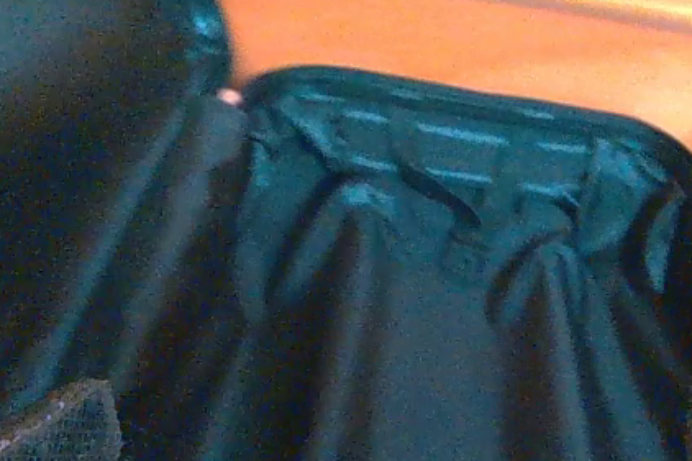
How far is the luggage seen at column 397, row 324 beyond where the jaws currently end, along the gripper axis? A rough figure will do. -> Around 10 inches to go.
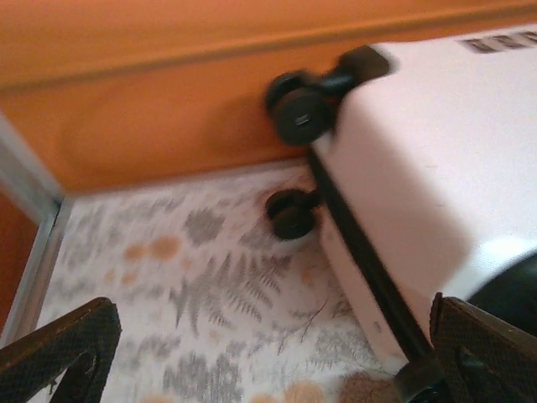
How far is the black caster wheel seen at column 289, row 214 beyond where the jaws currently end, along the gripper axis? A rough figure will do. -> Around 11 inches to go.
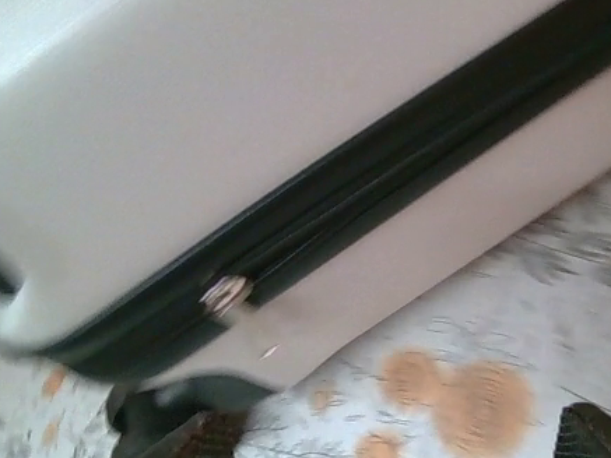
How far is the black zipper seen at column 277, row 242 beyond where the jaws currently end, along the gripper axis? A rough figure will do. -> Around 3 inches to go.
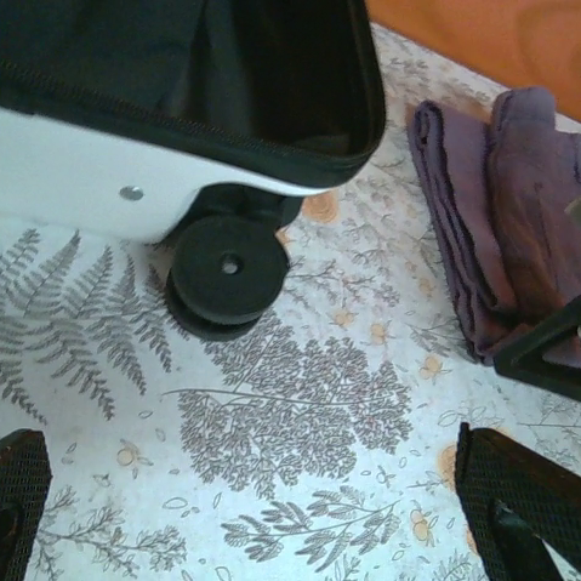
How far is the cloth seen at column 501, row 181 beyond where the jaws currently end, along the gripper axis? A rough figure will do. -> Around 13 inches to go.
